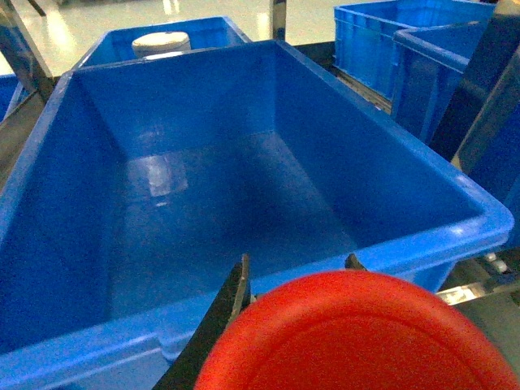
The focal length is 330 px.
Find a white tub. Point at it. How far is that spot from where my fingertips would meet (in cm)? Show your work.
Where the fingertips would meet: pixel (294, 275), depth ≈ 10.0 cm
White tub: pixel (159, 41), depth ≈ 79.8 cm
Ahead = object depth - fingertip depth = 79.8 - 10.0 = 69.8 cm
Right of the fingertips ≈ -26.9 cm
Down from the fingertips ≈ -41.5 cm
Distance = sqrt(ahead^2 + right^2 + down^2) = sqrt(69.8^2 + (-26.9)^2 + (-41.5)^2) = 85.5 cm
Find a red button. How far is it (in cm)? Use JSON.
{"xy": [349, 337], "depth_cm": 6.6}
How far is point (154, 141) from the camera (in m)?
0.594
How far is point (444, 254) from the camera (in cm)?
19.3
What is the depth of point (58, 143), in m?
0.363
